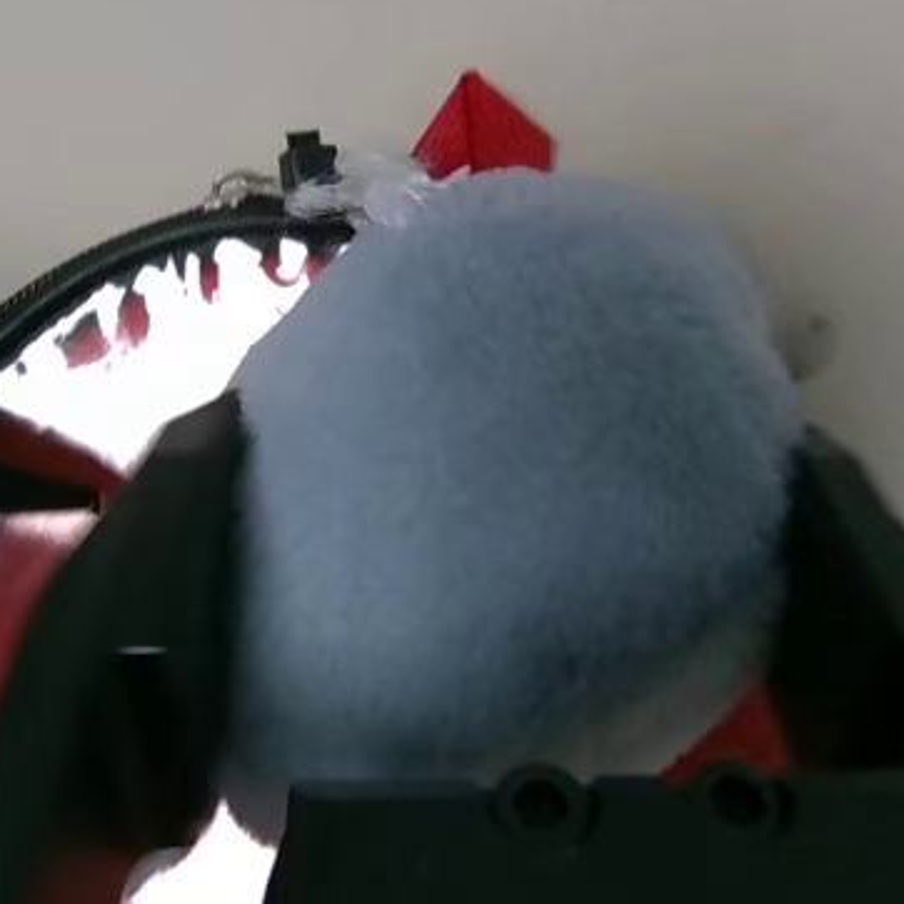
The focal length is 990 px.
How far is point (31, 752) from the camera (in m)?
0.072
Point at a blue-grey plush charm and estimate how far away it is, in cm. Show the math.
Pixel: (525, 408)
Opposite edges: (242, 497), (781, 512)
Span in pixels = √((781 - 242)² + (512 - 497)²) = 539 px
Real span ≈ 5.8 cm
Distance = focal length · real span / span in pixels = 990 · 5.8 / 539 = 10.7 cm
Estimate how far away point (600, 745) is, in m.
0.100
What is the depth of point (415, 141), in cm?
17.9
